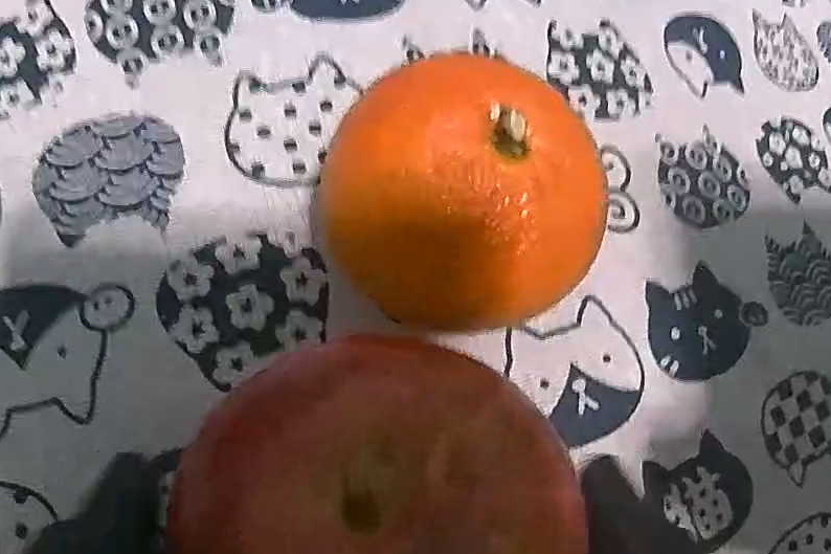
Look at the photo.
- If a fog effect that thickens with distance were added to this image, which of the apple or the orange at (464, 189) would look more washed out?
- The orange.
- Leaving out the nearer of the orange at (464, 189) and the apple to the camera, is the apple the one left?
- No.
